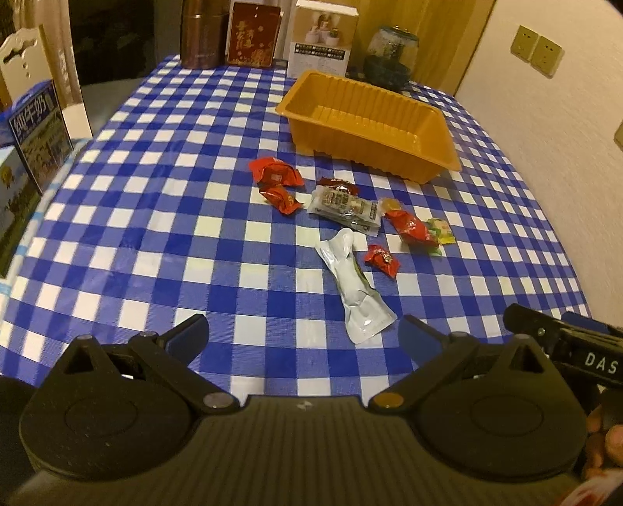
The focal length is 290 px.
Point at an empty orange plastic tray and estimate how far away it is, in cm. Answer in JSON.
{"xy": [443, 153], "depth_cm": 40.8}
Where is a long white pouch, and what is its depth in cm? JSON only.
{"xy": [354, 288], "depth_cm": 27.1}
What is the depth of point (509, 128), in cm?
55.4
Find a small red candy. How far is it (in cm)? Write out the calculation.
Pixel: (384, 258)
Opposite edges: (367, 251), (398, 269)
Apparent size = √((398 − 367)² + (269 − 251)²) = 36 px
Physical size ≈ 4.0 cm
Distance from the camera = focal length × physical size / apparent size = 290 × 4.0 / 36 = 32.2 cm
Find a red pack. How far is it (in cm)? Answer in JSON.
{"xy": [409, 230], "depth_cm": 31.2}
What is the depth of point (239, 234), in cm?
31.1
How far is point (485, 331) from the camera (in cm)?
28.3
